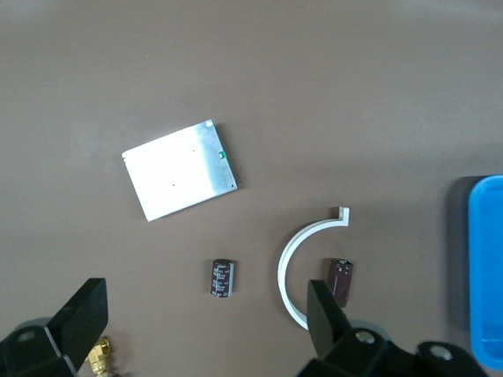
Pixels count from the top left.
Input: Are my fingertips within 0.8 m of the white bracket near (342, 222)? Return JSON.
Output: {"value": true}
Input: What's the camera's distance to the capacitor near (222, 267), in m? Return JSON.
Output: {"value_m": 0.471}
